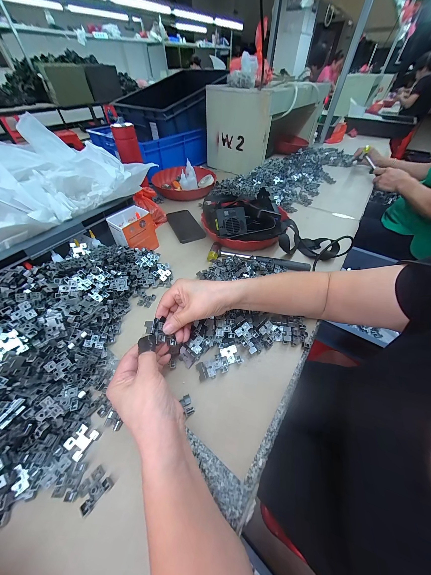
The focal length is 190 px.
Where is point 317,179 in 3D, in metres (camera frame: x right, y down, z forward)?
(0.459, -0.486, 0.860)

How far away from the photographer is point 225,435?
25.9 cm

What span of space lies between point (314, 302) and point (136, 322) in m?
0.332

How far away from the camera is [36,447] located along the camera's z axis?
0.759 ft

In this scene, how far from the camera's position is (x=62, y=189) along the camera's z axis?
39.4 centimetres

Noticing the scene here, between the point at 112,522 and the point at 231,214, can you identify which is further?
the point at 231,214

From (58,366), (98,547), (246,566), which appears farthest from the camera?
(58,366)

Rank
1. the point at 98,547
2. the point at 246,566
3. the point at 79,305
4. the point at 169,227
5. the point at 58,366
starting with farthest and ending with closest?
the point at 169,227, the point at 79,305, the point at 58,366, the point at 98,547, the point at 246,566

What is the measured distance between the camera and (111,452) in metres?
0.246

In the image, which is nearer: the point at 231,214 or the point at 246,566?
the point at 246,566

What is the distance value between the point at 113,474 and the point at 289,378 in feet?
0.877

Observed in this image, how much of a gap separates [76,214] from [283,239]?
46.0 centimetres

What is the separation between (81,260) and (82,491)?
337 millimetres

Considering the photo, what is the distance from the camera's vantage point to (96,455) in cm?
24.3

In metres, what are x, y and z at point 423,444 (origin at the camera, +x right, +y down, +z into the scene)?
(0.360, 0.272, 0.330)

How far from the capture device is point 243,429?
26.4 centimetres

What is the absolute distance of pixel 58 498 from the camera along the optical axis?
0.218m

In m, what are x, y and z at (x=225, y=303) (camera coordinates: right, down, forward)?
(0.015, 0.023, 0.274)

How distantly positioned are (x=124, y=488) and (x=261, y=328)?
27.7 centimetres

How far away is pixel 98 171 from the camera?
41.0cm

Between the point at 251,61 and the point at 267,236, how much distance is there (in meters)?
0.658

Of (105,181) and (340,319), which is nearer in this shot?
(340,319)

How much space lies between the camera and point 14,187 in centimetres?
33.3
